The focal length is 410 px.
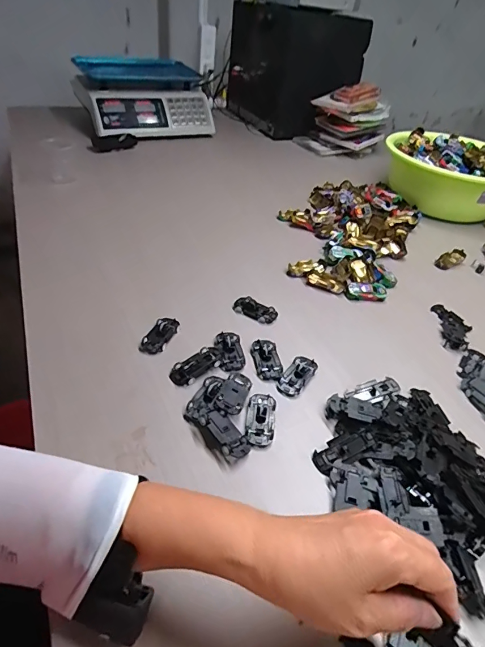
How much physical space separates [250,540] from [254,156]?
114.6 centimetres

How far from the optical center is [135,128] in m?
1.08

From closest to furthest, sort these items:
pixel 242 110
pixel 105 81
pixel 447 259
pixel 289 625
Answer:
pixel 289 625 → pixel 447 259 → pixel 105 81 → pixel 242 110

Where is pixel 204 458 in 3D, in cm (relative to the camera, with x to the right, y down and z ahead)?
(-3.8, 13.6, 41.0)

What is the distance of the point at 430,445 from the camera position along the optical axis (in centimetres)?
40.6

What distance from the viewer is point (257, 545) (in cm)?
24.5

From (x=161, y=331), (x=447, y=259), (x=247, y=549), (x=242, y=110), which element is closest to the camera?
(x=247, y=549)

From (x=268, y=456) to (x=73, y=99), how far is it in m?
1.37

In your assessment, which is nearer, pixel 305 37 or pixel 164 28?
pixel 305 37

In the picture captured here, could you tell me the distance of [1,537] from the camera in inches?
10.06

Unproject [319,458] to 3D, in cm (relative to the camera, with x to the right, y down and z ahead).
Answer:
(7.8, 13.7, 41.6)

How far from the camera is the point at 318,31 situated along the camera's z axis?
3.636 feet

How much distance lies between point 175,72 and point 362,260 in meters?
0.95

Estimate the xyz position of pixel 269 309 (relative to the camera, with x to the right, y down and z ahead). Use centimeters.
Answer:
(3.9, -2.0, 59.1)

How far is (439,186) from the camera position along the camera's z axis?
86.1cm

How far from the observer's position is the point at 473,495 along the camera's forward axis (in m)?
0.37

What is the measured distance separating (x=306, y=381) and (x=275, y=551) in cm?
26.5

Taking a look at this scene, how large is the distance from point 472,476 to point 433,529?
8.1cm

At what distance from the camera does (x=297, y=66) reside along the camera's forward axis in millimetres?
1141

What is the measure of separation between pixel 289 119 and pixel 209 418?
1137 millimetres

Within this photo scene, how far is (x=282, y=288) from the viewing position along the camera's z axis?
0.67 meters

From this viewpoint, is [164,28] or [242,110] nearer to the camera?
[242,110]

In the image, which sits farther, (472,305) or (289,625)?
(472,305)
